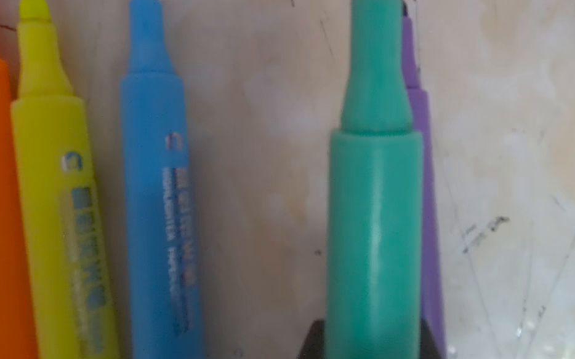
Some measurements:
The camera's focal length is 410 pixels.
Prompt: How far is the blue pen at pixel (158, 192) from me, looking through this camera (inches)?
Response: 4.3 inches

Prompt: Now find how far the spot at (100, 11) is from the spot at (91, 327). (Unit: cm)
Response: 7.5 centimetres

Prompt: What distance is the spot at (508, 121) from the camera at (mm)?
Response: 111 millimetres

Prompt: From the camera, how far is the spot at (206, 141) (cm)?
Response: 11.9 centimetres

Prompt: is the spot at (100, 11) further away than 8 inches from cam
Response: No

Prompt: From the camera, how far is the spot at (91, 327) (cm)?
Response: 11.2 centimetres

